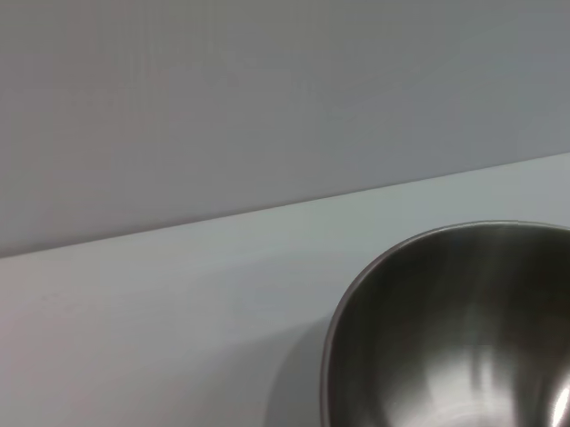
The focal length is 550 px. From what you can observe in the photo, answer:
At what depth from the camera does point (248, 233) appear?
39.1 cm

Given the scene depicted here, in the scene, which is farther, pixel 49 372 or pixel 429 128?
pixel 429 128

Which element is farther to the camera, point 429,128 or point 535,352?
point 429,128

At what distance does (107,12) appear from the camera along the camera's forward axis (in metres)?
0.272

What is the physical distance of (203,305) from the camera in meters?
0.338

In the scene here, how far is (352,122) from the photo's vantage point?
1.261 ft

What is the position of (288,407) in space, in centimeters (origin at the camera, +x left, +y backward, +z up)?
(-0.2, -28.8, -10.1)

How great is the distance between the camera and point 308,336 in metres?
0.324

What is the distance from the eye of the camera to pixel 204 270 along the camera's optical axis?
36.1 cm

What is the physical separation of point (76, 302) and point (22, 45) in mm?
150

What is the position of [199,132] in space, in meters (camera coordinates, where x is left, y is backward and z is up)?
(0.053, -0.346, 0.051)

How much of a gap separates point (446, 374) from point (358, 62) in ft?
0.632

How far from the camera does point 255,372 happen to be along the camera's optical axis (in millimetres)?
304

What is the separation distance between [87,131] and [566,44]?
0.334 m

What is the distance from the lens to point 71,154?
0.328 m

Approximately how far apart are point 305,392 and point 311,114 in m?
0.176

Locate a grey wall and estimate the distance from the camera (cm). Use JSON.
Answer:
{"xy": [267, 105], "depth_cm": 34.9}

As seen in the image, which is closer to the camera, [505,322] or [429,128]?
[505,322]
